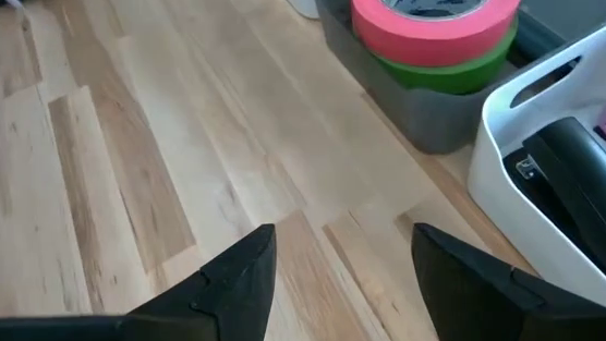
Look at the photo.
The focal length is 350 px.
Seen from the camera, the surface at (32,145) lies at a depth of 13.8 inches.
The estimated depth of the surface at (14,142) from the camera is 14.1 inches.
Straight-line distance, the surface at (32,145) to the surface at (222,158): 7.9 inches.
